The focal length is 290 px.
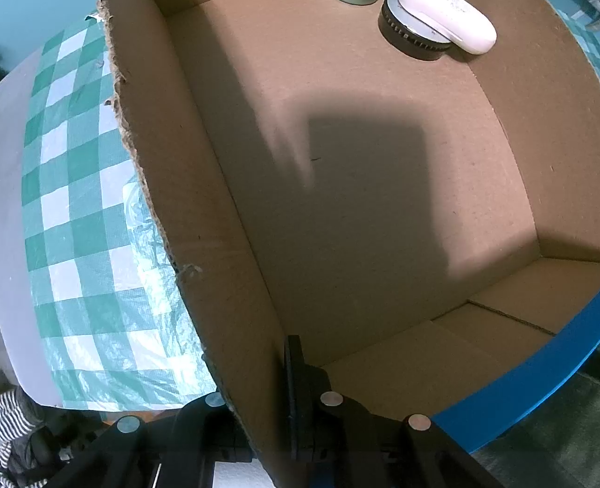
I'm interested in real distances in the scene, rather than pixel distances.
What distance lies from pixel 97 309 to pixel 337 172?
0.194 m

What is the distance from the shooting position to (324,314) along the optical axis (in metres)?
0.154

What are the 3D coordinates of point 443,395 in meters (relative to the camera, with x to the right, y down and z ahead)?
(0.059, 0.058, 0.091)

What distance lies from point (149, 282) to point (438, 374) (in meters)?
0.181

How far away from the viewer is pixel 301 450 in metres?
0.061

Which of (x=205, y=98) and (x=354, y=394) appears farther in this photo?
(x=205, y=98)

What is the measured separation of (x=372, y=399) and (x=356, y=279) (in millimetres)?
67

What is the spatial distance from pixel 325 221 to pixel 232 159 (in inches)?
2.42

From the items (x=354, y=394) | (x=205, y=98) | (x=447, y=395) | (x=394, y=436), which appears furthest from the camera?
(x=205, y=98)

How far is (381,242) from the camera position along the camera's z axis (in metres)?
0.157

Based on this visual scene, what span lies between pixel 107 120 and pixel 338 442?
0.814 ft

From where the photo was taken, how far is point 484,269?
0.162m

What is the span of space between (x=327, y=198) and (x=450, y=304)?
0.101 m

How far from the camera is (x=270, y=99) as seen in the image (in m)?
0.151

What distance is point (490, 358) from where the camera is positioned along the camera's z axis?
0.098 meters

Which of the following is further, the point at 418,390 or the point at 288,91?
the point at 288,91

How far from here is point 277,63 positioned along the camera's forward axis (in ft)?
0.496

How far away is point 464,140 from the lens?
0.531 ft

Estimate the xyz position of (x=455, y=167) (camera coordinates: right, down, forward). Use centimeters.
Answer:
(10.1, -5.1, 16.1)

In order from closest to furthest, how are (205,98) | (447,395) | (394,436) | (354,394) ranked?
1. (394,436)
2. (447,395)
3. (354,394)
4. (205,98)

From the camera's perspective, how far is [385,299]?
15.7 cm

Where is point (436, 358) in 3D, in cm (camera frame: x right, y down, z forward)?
(6.7, 5.3, 11.8)
